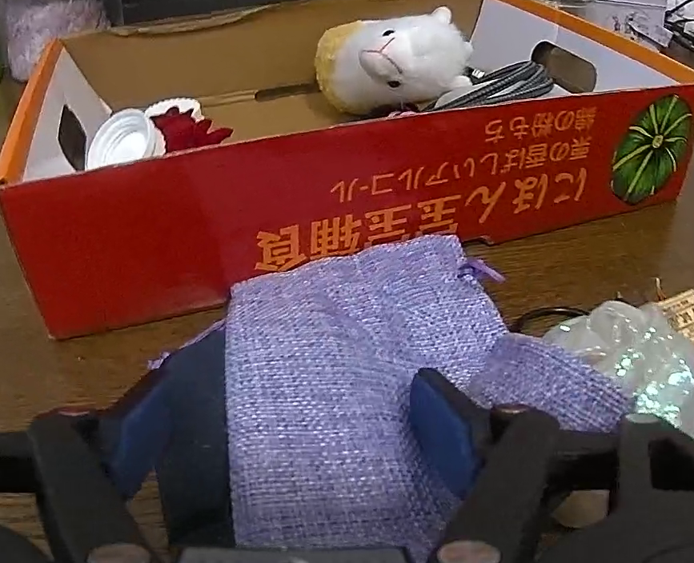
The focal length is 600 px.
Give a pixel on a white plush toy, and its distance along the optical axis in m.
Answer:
(393,58), 0.291 m

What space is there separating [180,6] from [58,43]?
16.9cm

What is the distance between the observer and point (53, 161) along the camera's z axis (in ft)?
0.762

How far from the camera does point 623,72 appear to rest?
1.008ft

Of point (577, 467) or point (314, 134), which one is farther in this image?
point (314, 134)

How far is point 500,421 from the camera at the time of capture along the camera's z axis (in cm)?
10.1

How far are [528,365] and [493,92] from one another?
18.2 cm

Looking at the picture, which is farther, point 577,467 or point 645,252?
point 645,252

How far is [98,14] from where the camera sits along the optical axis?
0.489 m

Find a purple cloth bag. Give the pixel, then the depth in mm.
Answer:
(350,381), 156 mm

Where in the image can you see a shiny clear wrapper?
(649,353)

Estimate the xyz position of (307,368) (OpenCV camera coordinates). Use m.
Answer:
(-0.010, 0.023, 0.157)

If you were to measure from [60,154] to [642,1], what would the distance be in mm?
554

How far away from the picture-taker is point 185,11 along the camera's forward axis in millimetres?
476

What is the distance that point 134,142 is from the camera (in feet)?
0.881

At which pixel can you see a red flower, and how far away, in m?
(185, 125), 0.293 m

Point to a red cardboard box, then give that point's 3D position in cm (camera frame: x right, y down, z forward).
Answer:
(381, 214), at (1.3, -2.6, 22.9)

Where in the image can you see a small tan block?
[692,322]

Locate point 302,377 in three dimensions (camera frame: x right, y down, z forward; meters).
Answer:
(-0.011, 0.025, 0.155)

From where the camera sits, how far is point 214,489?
0.485ft

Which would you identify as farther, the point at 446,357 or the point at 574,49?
the point at 574,49

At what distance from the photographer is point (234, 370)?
15.4 centimetres
